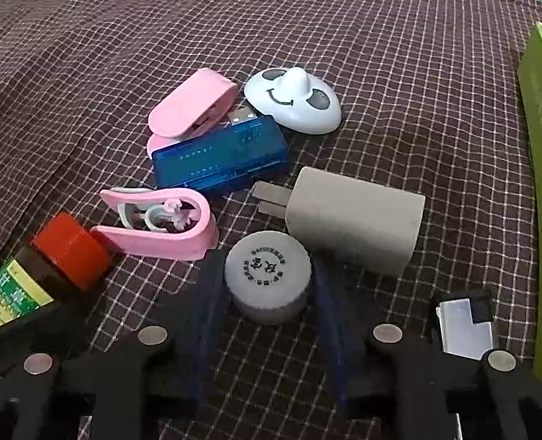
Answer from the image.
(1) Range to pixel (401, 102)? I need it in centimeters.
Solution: 17.0
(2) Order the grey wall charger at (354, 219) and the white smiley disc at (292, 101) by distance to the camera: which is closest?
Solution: grey wall charger
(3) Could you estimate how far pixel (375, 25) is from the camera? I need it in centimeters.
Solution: 20.6
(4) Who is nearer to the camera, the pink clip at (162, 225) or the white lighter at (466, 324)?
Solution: white lighter
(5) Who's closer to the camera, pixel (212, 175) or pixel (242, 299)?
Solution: pixel (242, 299)
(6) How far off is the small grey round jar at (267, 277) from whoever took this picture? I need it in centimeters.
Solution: 11.2
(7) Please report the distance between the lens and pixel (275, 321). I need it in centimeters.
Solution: 11.7
